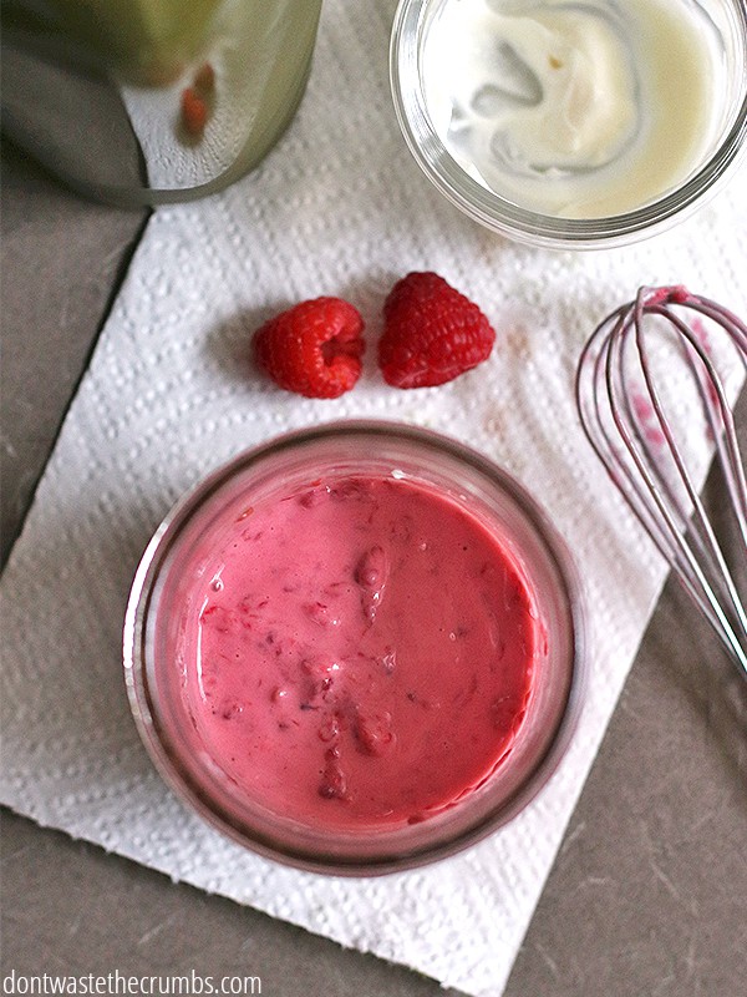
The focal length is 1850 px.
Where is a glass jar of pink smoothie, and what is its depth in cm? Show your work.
Position in the image: (356, 649)
Endpoints: (125, 672), (580, 620)
Apparent span = √((580 − 125)² + (672 − 620)²) = 458 px
Real span ≈ 8.6 cm
Distance from the camera = focal length × real span ÷ apparent span = 1850 × 8.6 ÷ 458 = 34.7 cm
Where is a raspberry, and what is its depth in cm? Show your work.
Position in the image: (431, 333)
Endpoints: (385, 380), (465, 297)
Apparent span = √((465 − 385)² + (380 − 297)²) = 115 px
Real span ≈ 2.3 cm
Distance from the camera = focal length × real span ÷ apparent span = 1850 × 2.3 ÷ 115 = 37.0 cm
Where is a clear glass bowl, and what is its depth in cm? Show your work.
Position in the image: (177, 605)
Endpoints: (125, 668), (580, 616)
Apparent span = √((580 − 125)² + (668 − 616)²) = 458 px
Real span ≈ 8.6 cm
Distance from the camera = focal length × real span ÷ apparent span = 1850 × 8.6 ÷ 458 = 34.7 cm
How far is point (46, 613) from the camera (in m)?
0.377
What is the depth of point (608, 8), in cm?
36.4
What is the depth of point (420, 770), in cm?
34.5
